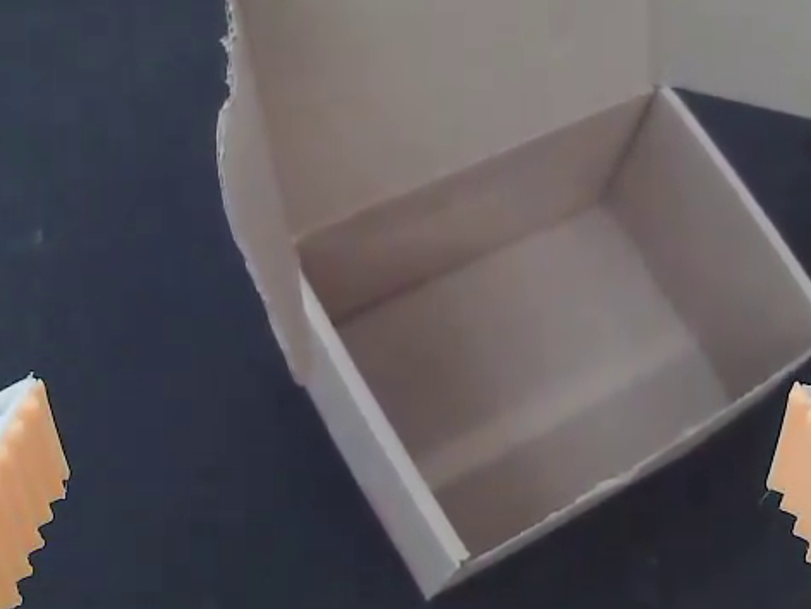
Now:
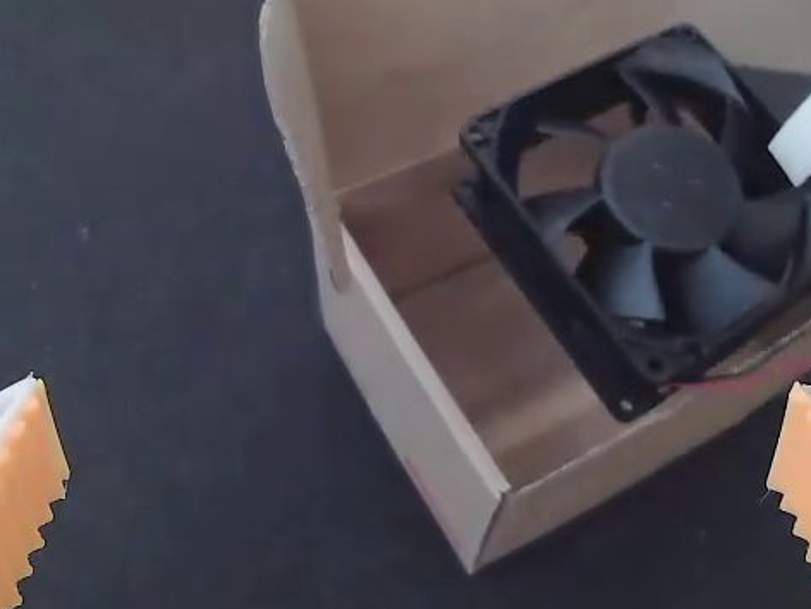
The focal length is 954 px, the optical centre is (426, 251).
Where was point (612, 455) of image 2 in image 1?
[569, 512]
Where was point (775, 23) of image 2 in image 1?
[759, 59]
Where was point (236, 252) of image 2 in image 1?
[189, 261]
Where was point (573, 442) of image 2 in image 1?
[528, 466]
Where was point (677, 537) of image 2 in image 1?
[629, 561]
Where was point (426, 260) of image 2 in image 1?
[384, 279]
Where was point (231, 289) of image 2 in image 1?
[184, 302]
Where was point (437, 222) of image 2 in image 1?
[395, 247]
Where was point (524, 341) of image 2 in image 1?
[481, 359]
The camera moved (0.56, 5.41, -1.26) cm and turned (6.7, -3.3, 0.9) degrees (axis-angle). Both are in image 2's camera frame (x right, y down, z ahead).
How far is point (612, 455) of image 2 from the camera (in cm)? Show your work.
In image 1: (569, 512)
Lens distortion: too large to triangulate
Depth ≈ 30.0 cm
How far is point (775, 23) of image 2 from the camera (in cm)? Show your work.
In image 1: (759, 59)
Lens distortion: too large to triangulate
Depth ≈ 33.7 cm
